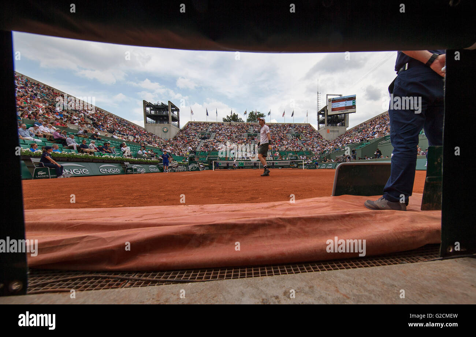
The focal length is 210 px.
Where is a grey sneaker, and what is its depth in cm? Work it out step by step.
Position in the image: (385, 204)
Edges: (363, 203), (406, 206)
Span in the image = √((406 - 363)² + (206 - 203)²) = 43 px
Actual span ≈ 27.6 cm
Distance from the camera = focal length × actual span / span in the image = 210 × 27.6 / 43 = 134.8 cm
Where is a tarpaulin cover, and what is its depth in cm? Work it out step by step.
Position in the image: (222, 233)
Edges: (30, 239), (439, 224)
Span in the image = √((439 - 30)² + (239 - 224)²) = 409 px
Actual span ≈ 197.6 cm
Distance from the camera = focal length × actual span / span in the image = 210 × 197.6 / 409 = 101.5 cm
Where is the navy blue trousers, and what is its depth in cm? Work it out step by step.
Position in the image: (412, 125)
Edges: (395, 202), (426, 66)
Span in the image = √((426 - 395)² + (202 - 66)²) = 139 px
Actual span ≈ 87.8 cm
Distance from the camera = focal length × actual span / span in the image = 210 × 87.8 / 139 = 132.6 cm
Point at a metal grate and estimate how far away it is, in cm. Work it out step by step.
Position in the image: (201, 276)
Edges: (30, 284), (438, 255)
Span in the image = √((438 - 30)² + (284 - 255)²) = 409 px
Actual span ≈ 167.6 cm
Distance from the camera = focal length × actual span / span in the image = 210 × 167.6 / 409 = 86.1 cm
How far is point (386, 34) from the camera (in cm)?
87.1
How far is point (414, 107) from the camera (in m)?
1.32
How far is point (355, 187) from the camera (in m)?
1.85
